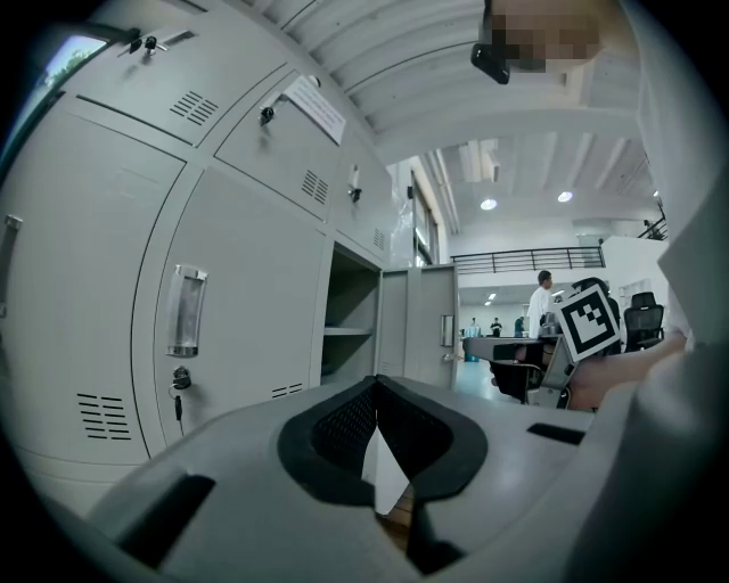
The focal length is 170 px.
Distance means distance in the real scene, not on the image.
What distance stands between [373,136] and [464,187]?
4413 millimetres

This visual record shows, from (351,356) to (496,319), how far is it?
21.333 feet

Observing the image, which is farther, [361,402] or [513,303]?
[513,303]

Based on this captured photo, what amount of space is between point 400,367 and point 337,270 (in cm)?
42.0

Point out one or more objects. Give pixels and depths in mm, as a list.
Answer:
- closed lockers [245, 295]: 227 mm
- open door [415, 323]: 503 mm

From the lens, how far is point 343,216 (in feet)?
1.409

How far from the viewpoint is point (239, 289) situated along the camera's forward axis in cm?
22.0

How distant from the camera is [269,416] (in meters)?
0.060

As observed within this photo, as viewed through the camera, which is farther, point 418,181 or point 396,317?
point 418,181

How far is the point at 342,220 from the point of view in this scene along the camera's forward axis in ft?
1.391

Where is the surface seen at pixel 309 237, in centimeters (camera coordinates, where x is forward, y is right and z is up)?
(33.6, -12.1, 11.2)

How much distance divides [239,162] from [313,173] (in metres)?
0.173

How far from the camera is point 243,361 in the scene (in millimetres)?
213

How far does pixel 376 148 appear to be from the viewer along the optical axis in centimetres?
127.9

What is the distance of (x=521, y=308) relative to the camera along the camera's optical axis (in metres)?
4.925

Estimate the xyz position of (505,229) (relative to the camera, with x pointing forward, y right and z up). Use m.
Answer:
(4.955, 4.844, 2.212)

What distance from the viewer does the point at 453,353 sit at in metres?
0.433

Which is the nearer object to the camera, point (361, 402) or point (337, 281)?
point (361, 402)
